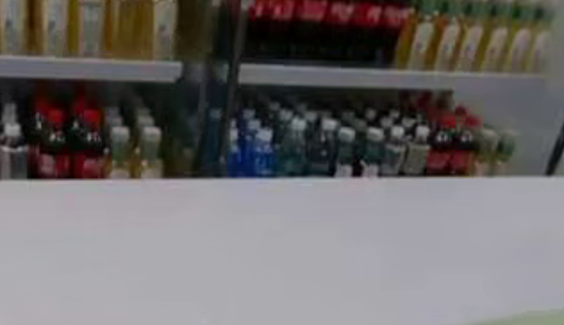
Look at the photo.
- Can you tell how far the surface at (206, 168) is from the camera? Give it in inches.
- Depth: 49.3 in.
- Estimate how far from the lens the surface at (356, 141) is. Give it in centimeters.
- Around 154.4 cm.
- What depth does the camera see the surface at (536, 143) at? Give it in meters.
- 1.715 m from the camera.
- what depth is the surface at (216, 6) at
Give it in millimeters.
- It's about 1111 mm away.
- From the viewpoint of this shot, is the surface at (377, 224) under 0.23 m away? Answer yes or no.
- No.
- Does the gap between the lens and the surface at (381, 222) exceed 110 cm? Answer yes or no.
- No.
